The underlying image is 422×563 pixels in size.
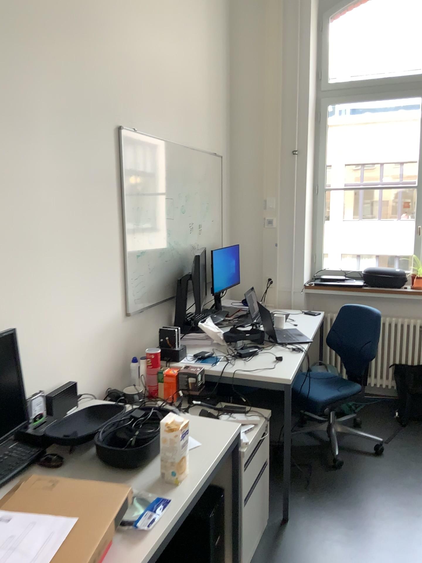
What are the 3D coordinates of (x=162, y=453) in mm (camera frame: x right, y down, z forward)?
(-155, 579, 1525)

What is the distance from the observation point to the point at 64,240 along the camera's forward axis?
2.08 metres

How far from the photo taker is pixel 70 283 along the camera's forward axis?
7.02 ft

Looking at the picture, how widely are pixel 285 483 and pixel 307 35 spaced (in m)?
3.36

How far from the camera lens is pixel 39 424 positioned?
69.4 inches

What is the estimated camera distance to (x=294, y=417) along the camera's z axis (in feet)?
10.5

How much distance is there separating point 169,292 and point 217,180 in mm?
1226

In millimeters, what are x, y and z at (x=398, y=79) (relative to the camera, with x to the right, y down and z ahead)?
(1512, -1579, 3766)

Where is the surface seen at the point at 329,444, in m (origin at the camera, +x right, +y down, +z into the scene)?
(0.79, 1.12, 3.10)

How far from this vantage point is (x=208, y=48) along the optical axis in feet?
11.8

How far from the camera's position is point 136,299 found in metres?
2.69

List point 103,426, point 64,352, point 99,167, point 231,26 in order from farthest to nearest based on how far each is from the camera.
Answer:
point 231,26
point 99,167
point 64,352
point 103,426

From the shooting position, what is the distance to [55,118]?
1.99 meters

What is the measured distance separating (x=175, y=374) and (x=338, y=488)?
3.84ft

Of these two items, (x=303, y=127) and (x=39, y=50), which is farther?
(x=303, y=127)

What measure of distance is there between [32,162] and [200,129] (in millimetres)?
1815

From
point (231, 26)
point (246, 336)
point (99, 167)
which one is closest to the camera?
point (99, 167)

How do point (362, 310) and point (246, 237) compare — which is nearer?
point (362, 310)

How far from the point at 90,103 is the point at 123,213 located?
0.56 metres

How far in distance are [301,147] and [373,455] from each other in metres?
2.41

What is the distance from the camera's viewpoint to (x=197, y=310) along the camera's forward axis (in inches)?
130

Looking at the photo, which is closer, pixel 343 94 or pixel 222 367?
pixel 222 367

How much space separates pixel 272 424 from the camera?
236 cm
